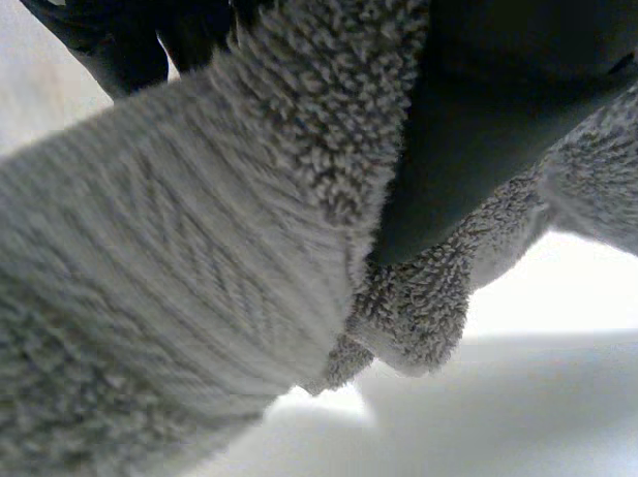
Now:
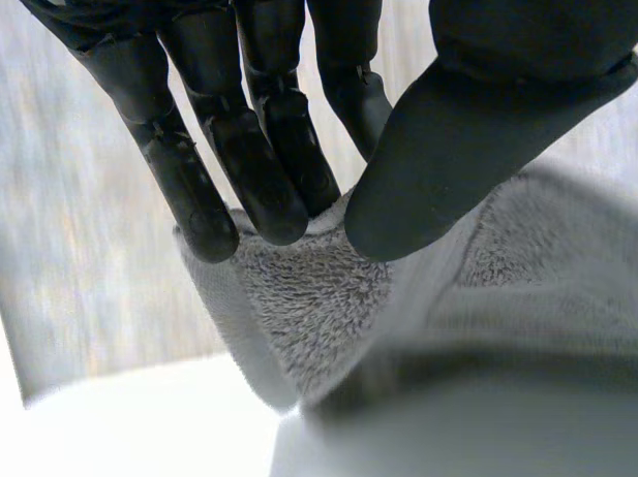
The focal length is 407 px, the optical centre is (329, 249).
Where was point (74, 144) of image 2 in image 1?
out of view
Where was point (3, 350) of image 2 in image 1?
out of view
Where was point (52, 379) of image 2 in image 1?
out of view
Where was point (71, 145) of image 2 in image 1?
out of view
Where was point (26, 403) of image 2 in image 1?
out of view
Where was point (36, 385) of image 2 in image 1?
out of view
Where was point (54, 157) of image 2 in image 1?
out of view
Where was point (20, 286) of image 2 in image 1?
out of view
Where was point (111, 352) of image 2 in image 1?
out of view
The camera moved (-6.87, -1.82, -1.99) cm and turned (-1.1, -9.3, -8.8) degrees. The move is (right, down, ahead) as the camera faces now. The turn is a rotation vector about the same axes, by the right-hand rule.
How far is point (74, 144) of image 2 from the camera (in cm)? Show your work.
Match in image 1: out of view, so can't triangulate
Depth by eye ≈ 52.2 cm
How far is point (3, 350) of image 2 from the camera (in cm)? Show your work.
Match in image 1: out of view, so can't triangulate
Depth by eye ≈ 51.4 cm
